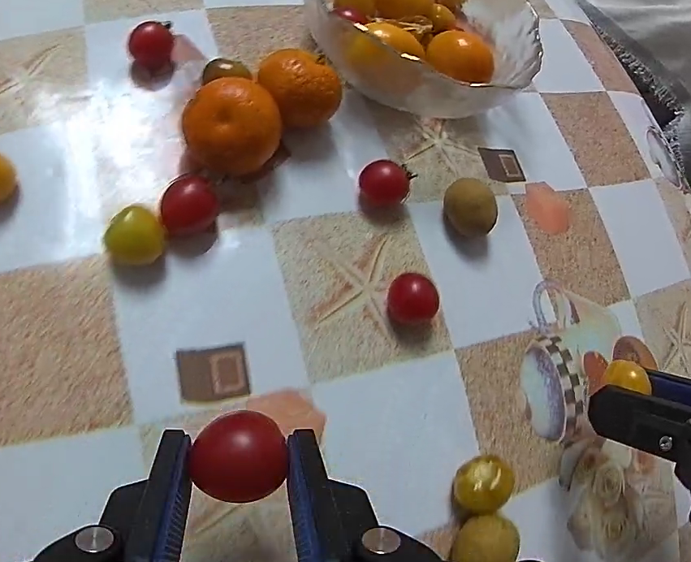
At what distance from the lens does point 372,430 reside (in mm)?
179

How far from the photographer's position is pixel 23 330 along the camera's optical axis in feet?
0.497

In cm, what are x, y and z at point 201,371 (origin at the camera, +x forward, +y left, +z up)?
(16.8, 5.0, -3.2)

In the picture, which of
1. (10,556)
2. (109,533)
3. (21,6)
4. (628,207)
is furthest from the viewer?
(628,207)

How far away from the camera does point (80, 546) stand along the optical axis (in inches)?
2.49

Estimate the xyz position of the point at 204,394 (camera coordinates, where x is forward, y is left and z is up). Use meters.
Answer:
(0.165, 0.048, -0.039)

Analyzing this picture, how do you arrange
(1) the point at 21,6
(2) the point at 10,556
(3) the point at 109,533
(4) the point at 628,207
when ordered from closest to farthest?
1. (3) the point at 109,533
2. (2) the point at 10,556
3. (1) the point at 21,6
4. (4) the point at 628,207

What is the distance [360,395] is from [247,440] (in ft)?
0.273

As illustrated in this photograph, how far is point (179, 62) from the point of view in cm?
21.2

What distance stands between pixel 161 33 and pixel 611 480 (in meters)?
0.294

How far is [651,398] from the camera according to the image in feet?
0.479

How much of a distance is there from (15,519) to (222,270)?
11.9 centimetres

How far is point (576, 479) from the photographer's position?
0.200 meters

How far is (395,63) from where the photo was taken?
0.189m

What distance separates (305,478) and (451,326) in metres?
0.124

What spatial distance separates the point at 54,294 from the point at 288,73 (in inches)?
4.90

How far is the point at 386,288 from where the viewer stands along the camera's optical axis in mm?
201

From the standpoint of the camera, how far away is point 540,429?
20.2cm

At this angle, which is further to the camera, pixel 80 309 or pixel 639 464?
pixel 639 464

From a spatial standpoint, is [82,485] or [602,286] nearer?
[82,485]

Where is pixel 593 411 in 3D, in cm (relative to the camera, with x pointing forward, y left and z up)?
(16.8, -9.5, -4.6)

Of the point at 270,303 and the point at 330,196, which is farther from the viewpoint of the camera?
the point at 330,196

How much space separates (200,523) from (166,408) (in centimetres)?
4.2
